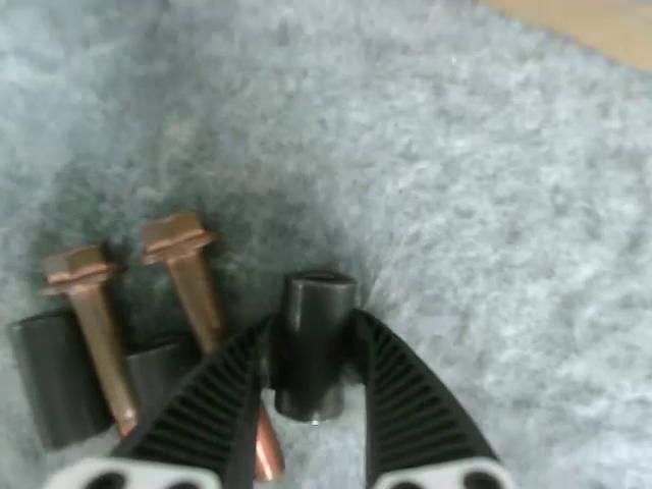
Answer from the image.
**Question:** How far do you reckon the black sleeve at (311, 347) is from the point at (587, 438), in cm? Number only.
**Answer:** 6.9

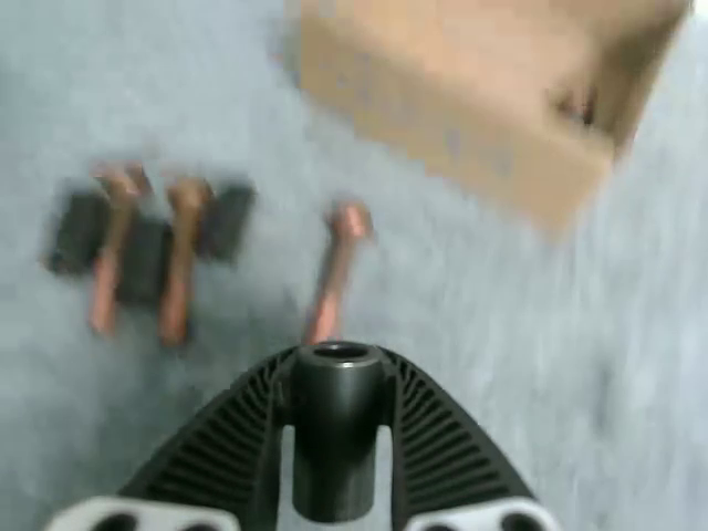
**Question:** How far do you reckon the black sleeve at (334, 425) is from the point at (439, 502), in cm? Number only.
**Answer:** 2.9

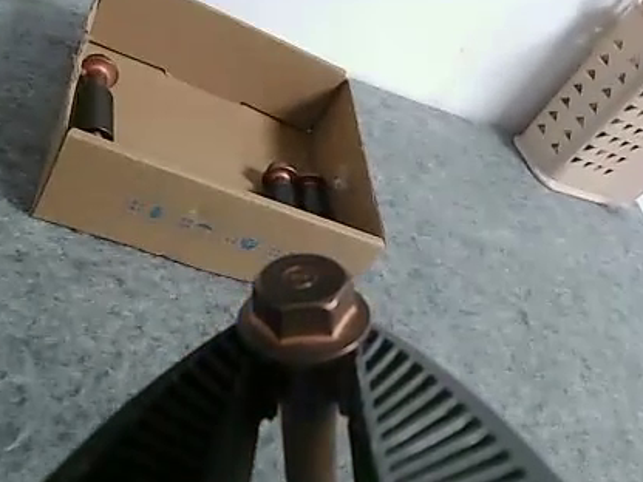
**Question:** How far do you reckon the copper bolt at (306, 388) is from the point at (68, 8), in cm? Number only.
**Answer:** 36.3

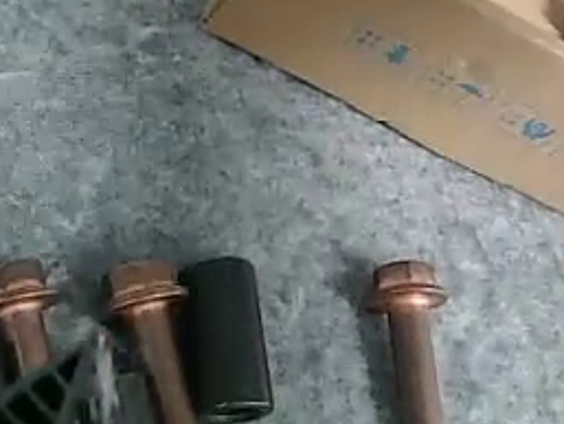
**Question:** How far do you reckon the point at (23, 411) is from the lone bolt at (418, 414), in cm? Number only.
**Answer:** 13.4

